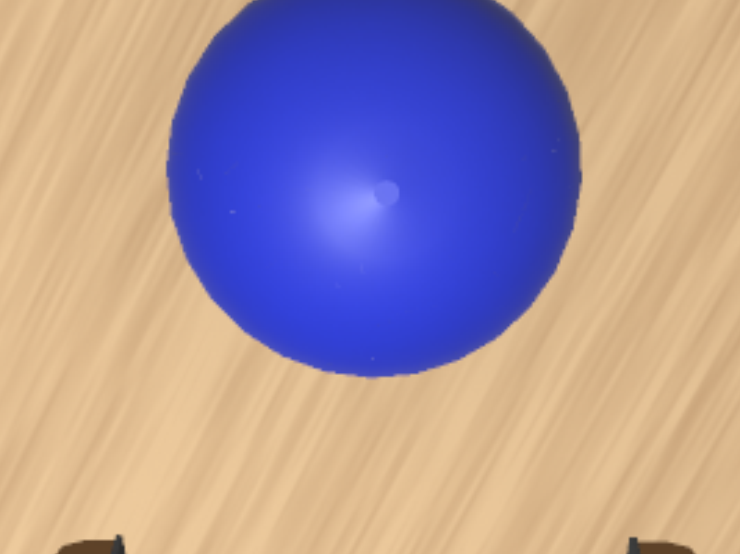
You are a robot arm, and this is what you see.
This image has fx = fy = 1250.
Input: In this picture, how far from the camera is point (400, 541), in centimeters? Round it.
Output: 25 centimeters
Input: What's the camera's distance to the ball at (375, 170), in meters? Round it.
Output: 0.17 meters
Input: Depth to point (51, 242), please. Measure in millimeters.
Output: 236 millimeters
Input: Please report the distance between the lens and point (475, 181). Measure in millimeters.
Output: 173 millimeters
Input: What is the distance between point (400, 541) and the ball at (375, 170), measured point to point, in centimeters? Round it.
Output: 10 centimeters
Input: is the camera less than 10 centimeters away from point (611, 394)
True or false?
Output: False
